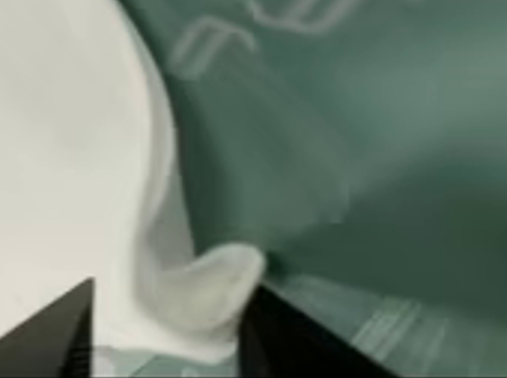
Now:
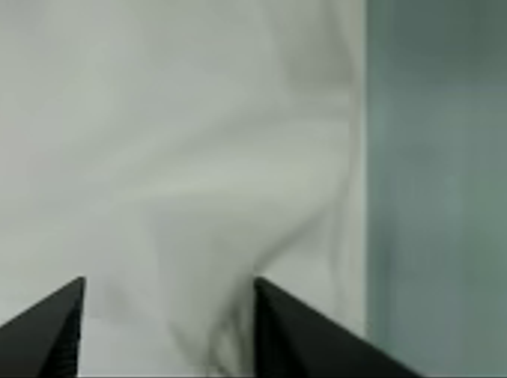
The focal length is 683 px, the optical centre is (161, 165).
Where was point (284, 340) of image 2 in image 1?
on the gripper
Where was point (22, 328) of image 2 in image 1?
on the gripper
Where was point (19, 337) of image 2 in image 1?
on the gripper
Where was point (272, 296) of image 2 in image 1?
on the gripper
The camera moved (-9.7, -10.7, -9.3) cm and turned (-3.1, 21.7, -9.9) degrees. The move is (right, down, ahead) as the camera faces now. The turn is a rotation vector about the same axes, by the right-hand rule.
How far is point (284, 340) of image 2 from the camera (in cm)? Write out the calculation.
Same point in image 1: it moves with the camera, so can't triangulate
Depth by eye: about 16.0 cm
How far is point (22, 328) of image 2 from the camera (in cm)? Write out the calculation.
Same point in image 1: it moves with the camera, so can't triangulate
Depth by eye: about 15.4 cm
